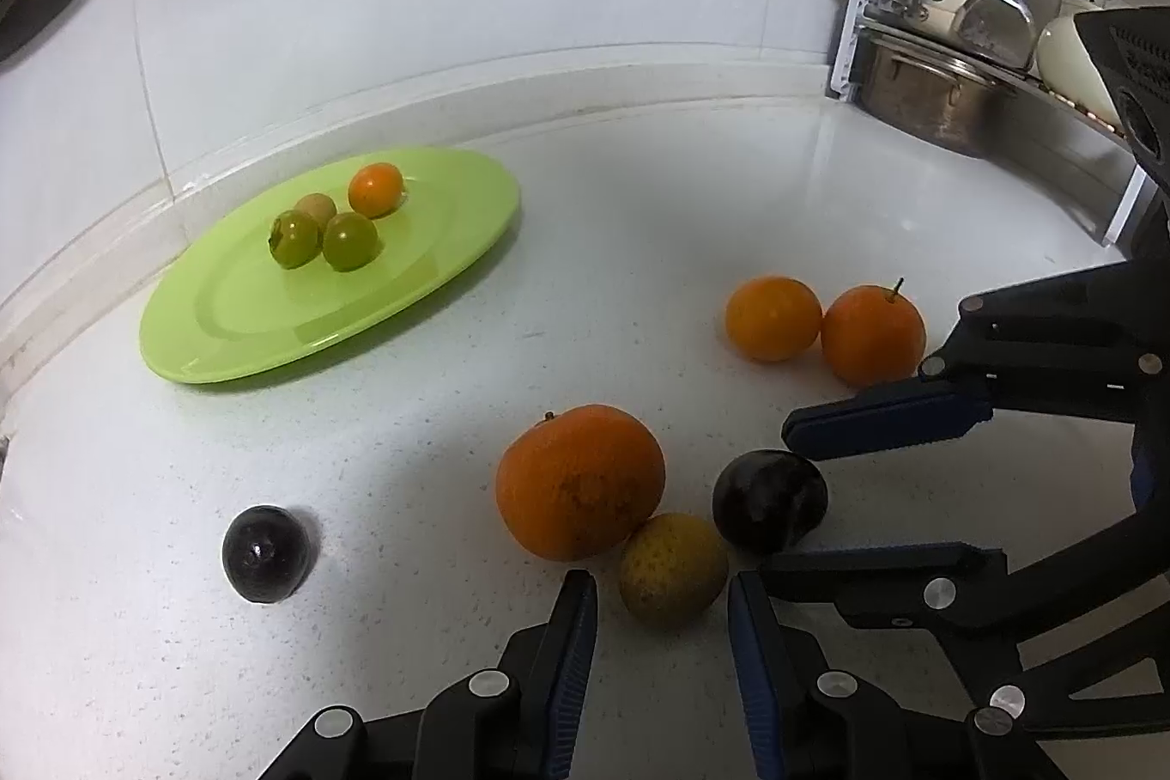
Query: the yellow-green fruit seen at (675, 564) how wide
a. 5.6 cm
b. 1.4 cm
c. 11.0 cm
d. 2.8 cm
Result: d. 2.8 cm
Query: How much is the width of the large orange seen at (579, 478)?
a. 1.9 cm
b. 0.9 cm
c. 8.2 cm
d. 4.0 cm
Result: d. 4.0 cm
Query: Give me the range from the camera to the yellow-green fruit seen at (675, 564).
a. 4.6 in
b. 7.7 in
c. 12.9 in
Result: a. 4.6 in
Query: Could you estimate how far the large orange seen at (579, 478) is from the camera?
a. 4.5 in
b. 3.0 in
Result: a. 4.5 in
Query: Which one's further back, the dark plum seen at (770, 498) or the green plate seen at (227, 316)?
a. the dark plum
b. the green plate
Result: b. the green plate
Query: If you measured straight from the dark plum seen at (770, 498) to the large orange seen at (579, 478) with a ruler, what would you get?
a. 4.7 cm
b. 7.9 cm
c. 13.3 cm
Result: a. 4.7 cm
